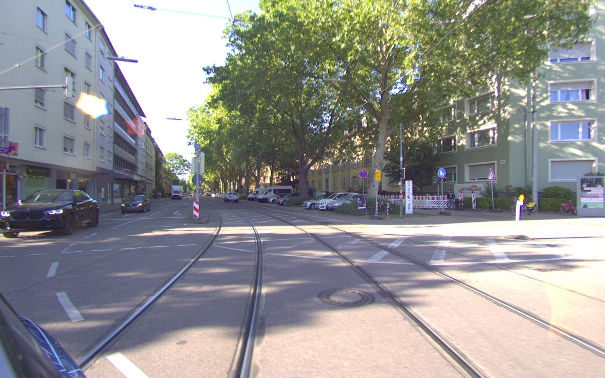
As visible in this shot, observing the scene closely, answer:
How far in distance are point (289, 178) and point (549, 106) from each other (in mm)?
50911

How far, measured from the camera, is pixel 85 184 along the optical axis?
95.6ft

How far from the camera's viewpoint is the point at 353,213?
21.5 meters

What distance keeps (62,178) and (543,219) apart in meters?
33.6

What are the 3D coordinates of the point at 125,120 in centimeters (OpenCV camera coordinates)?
(-2611, -995, 4759)

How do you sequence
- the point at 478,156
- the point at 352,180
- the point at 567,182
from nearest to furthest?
the point at 567,182 → the point at 478,156 → the point at 352,180

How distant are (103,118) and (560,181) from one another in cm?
4294

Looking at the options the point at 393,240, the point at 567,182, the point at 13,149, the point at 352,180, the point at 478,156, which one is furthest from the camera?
the point at 352,180

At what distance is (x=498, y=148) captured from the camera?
25241 millimetres

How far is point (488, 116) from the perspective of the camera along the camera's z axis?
26165 millimetres

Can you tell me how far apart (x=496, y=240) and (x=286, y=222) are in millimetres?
9928

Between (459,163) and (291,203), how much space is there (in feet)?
56.1

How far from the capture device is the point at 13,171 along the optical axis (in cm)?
1972

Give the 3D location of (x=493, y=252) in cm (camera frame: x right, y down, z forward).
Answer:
(486, 155, 783)

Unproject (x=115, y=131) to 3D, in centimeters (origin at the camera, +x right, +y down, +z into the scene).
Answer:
(-2348, -703, 4044)

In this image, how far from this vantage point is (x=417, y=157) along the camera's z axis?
30.5m

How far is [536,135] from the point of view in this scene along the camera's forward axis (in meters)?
20.9

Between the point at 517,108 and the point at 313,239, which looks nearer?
the point at 313,239

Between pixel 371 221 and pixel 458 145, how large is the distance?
16.2 metres

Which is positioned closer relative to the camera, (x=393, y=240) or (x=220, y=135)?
(x=393, y=240)

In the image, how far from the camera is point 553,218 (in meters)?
16.7

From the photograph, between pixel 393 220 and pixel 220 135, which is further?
pixel 220 135

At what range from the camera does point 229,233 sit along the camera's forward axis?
1235cm
